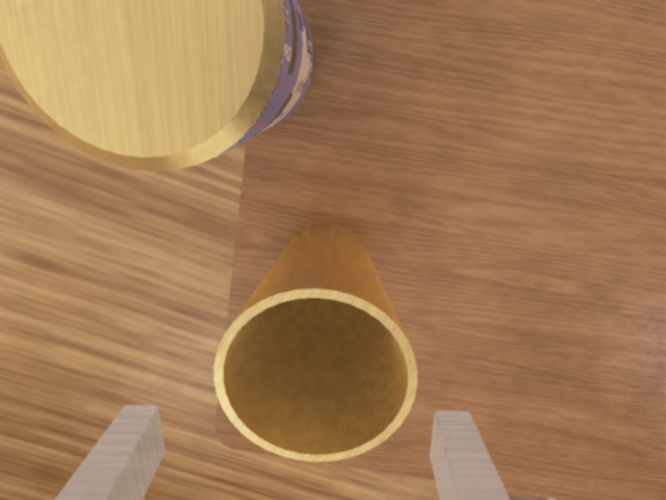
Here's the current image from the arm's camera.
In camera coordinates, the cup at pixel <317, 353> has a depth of 0.21m.
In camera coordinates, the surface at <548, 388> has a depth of 0.27m.
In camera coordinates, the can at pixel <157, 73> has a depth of 0.10m.
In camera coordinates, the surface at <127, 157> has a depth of 0.11m.
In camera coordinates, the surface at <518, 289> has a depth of 0.25m.
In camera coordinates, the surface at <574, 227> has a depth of 0.24m.
